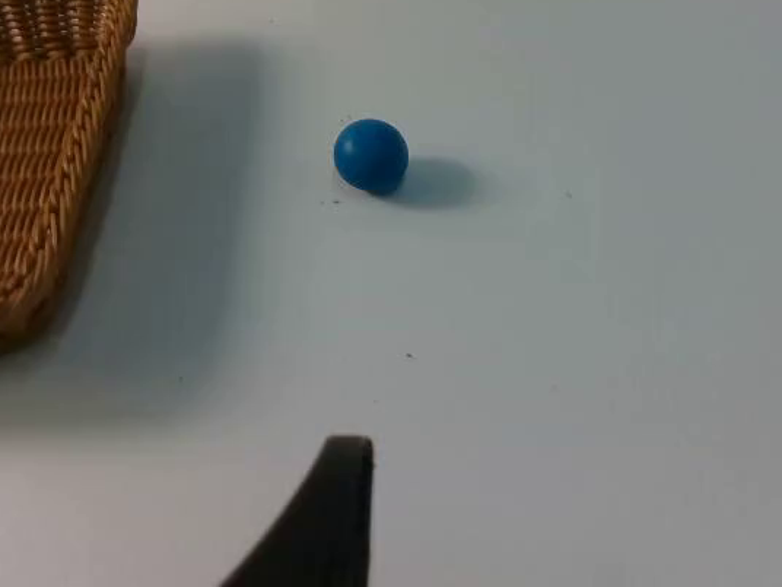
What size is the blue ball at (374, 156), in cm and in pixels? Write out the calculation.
Real size ≈ 4.4 cm
Endpoints: (336, 141), (406, 169)
Apparent size = sqrt((406 - 336)^2 + (169 - 141)^2) = 75 px
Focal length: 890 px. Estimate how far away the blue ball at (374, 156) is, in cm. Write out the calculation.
Depth = focal length * real size / apparent size = 890 * 4.4 / 75 = 52.2 cm
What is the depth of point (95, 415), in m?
0.444
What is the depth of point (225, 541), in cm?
39.7
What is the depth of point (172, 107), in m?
0.599
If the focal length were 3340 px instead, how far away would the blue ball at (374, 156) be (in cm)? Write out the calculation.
Depth = focal length * real size / apparent size = 3340 * 4.4 / 75 = 195.9 cm
